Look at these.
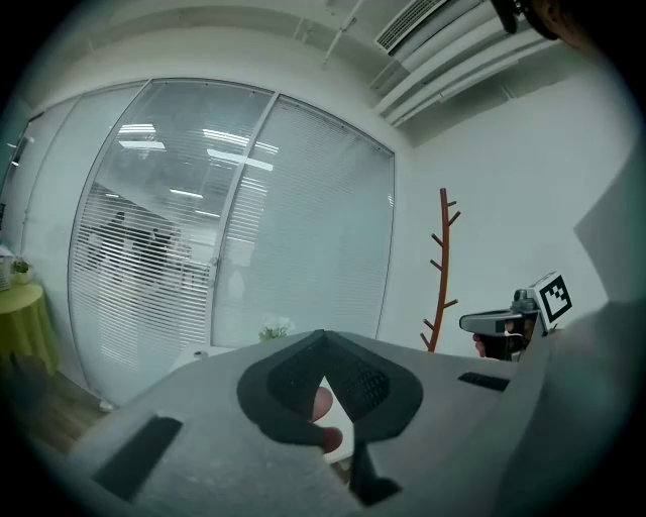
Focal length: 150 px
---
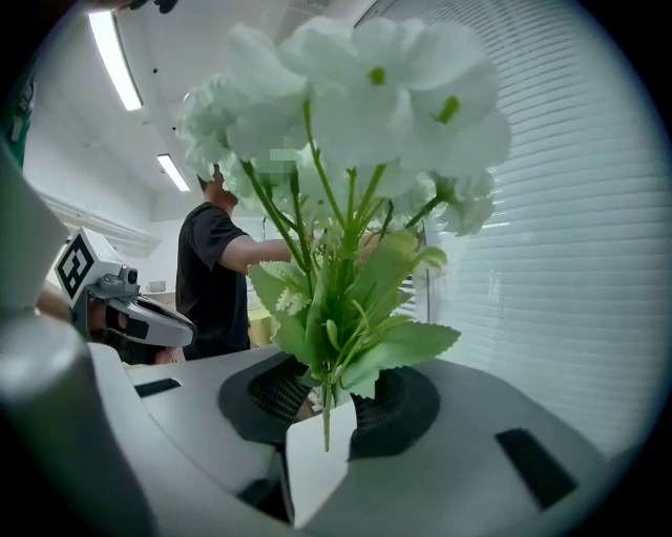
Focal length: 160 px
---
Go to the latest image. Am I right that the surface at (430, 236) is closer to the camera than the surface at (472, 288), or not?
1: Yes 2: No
2
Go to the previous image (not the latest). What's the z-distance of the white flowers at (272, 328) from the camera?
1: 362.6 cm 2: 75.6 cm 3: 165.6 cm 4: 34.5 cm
2
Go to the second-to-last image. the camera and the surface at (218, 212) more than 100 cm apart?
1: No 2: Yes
1
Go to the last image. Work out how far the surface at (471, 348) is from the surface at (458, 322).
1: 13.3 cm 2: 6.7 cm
2
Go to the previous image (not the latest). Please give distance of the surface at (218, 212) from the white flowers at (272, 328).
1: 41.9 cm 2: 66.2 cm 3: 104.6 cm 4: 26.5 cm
2
